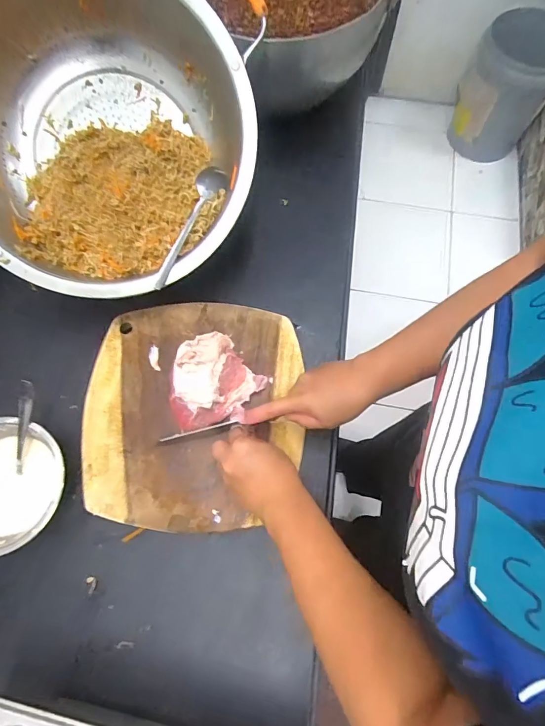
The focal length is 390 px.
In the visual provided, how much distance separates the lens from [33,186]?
1.811ft

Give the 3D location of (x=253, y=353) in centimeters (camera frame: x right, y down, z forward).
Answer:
(-2.5, -1.2, 53.1)

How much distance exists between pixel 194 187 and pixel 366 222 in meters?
1.100

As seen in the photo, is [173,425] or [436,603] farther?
[173,425]

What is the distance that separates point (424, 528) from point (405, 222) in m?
1.444

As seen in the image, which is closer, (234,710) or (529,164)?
(234,710)

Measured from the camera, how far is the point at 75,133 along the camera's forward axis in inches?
20.85

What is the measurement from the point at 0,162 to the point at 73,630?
0.600 m

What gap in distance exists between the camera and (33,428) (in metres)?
0.471

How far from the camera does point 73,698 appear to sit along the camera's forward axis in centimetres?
42.9

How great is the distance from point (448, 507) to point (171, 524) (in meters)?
0.364

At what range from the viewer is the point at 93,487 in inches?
18.91

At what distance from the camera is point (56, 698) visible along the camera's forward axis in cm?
42.7

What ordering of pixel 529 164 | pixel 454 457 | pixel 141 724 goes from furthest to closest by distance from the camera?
pixel 529 164 → pixel 141 724 → pixel 454 457

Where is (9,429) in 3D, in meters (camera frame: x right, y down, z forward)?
(-0.325, 0.082, 0.484)

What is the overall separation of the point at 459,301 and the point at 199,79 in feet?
1.445

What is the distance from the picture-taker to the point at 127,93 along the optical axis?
55.0cm

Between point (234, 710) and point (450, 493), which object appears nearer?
point (450, 493)

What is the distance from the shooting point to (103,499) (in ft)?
1.563

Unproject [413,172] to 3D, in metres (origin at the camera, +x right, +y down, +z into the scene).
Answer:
(0.578, -0.783, 1.612)

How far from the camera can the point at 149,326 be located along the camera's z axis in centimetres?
54.6

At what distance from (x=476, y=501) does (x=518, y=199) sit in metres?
1.837

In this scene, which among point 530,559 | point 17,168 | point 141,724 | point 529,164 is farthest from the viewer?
point 529,164
